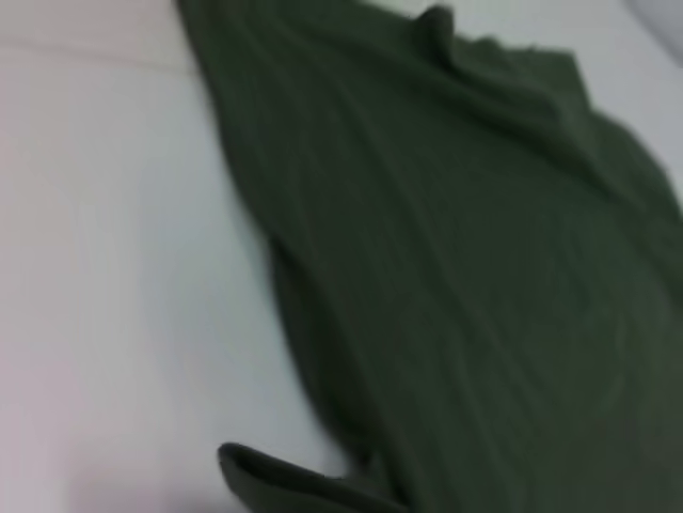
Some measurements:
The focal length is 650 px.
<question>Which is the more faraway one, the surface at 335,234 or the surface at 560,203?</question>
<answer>the surface at 560,203</answer>
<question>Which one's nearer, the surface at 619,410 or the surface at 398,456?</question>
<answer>the surface at 398,456</answer>
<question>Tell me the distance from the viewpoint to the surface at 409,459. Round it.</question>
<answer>about 0.28 metres</answer>
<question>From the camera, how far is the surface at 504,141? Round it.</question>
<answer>about 0.53 metres</answer>
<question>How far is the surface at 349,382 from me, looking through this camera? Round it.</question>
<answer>about 0.29 metres</answer>
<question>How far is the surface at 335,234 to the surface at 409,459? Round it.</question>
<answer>about 0.13 metres</answer>
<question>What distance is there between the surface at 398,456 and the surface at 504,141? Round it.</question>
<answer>about 0.33 metres</answer>
